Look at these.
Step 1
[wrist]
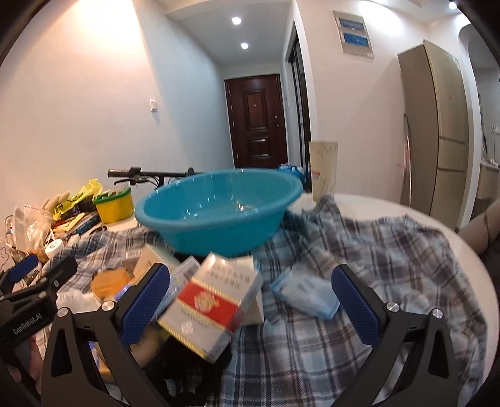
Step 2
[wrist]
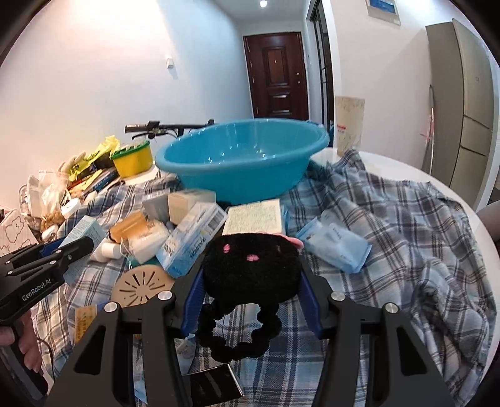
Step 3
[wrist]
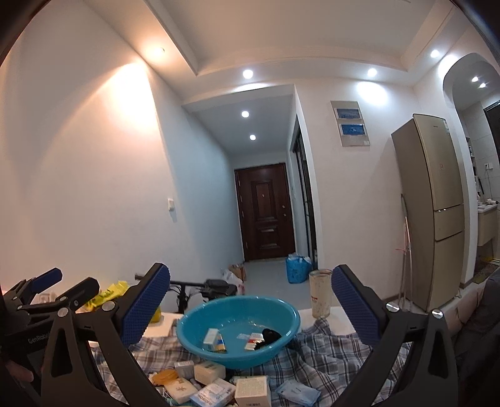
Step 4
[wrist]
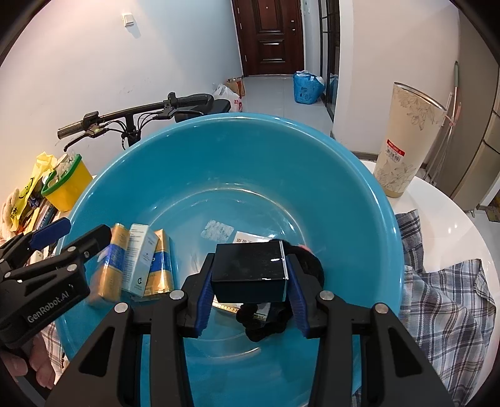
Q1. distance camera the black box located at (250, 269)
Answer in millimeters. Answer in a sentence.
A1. From where the picture was taken, the black box located at (250, 269) is about 99 mm away.

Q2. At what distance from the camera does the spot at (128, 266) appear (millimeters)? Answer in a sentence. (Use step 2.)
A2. As far as I can tell, the spot at (128, 266) is 211 mm from the camera.

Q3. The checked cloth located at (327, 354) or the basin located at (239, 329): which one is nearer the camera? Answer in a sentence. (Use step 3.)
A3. Depth-wise, of the checked cloth located at (327, 354) and the basin located at (239, 329), the nearer is the checked cloth.

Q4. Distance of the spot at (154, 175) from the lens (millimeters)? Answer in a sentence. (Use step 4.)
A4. In camera coordinates, the spot at (154, 175) has a depth of 255 mm.

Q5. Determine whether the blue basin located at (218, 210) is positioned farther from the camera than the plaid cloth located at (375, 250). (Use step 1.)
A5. Yes

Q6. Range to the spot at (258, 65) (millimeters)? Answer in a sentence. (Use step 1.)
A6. The estimated depth of the spot at (258, 65) from the camera is 3208 mm.

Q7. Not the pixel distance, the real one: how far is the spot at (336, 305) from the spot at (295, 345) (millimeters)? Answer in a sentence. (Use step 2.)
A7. The real-world distance between the spot at (336, 305) and the spot at (295, 345) is approximately 104 mm.

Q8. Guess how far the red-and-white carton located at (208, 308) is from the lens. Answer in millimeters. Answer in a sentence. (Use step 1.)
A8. Measured from the camera, the red-and-white carton located at (208, 308) is 137 mm away.

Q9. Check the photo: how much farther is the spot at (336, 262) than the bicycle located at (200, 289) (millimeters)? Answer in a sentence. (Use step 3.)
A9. The depth of the spot at (336, 262) exceeds that of the bicycle located at (200, 289) by 693 mm.

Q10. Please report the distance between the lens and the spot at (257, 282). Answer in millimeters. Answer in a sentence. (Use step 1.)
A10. The z-distance from the camera to the spot at (257, 282) is 155 mm.

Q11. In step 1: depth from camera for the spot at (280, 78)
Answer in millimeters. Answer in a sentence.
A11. As far as I can tell, the spot at (280, 78) is 3314 mm from the camera.

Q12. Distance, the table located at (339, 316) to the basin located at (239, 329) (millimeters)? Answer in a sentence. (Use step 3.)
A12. Measured point to point, the table located at (339, 316) and the basin located at (239, 329) are 345 mm apart.

